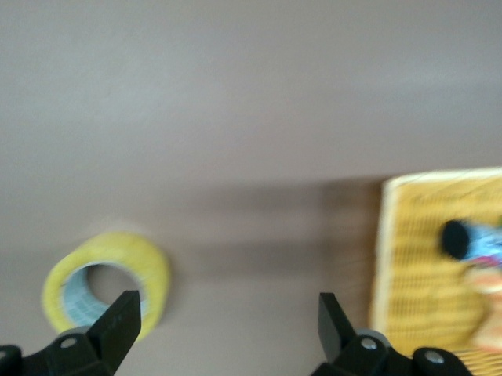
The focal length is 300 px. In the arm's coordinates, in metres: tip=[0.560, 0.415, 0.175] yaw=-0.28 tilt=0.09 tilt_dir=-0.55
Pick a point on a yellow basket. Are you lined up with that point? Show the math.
Yellow basket: at (424, 305)
Where the gripper would land: (227, 220)
Error right in the picture ≈ 0.243 m
Error up in the picture ≈ -0.119 m
Picture right, in the arm's axes = (cos(yaw), sin(yaw)) = (cos(-0.28), sin(-0.28)) = (0.961, -0.276)
Picture up, in the arm's axes = (-sin(yaw), cos(yaw)) = (0.276, 0.961)
Move = error right × picture right + error up × picture up = 0.243 × (0.961, -0.276) + (-0.119) × (0.276, 0.961) = (0.201, -0.181) m
Goal = tip + move = (0.560, 0.415) + (0.201, -0.181) = (0.761, 0.234) m
Distance to move = √(0.201² + (-0.181)²) = 0.270 m
Lined up (within 0.02 m)? 0.270 ≥ 0.02, so no
